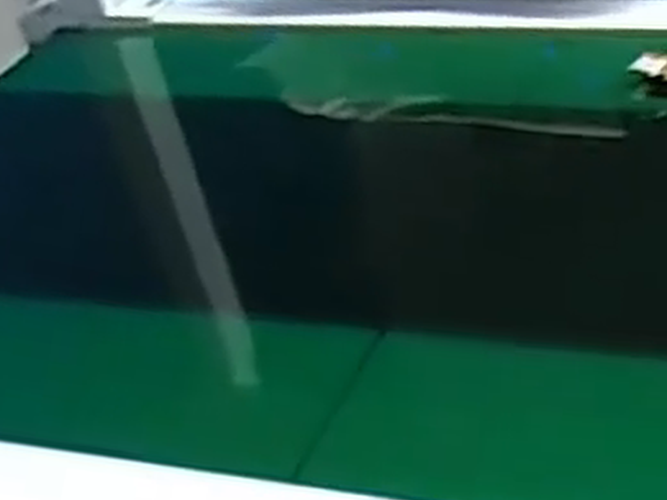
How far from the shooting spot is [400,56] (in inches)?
33.40

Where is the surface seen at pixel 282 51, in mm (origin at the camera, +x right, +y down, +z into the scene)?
(-37, -149, 912)

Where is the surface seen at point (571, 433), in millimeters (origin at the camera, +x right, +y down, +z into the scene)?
(112, 87, 563)

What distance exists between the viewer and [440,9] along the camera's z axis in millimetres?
823

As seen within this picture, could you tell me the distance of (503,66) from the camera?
2.598 ft

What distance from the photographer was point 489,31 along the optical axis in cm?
78.3

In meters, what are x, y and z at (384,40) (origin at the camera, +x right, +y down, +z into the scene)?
(0.035, -0.148, 0.848)

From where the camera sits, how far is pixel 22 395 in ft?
2.873

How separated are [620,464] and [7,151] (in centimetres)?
50.5

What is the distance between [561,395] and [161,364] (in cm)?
46.1

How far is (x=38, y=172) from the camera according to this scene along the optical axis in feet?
2.933

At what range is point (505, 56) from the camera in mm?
785

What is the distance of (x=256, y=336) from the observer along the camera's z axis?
1.091m
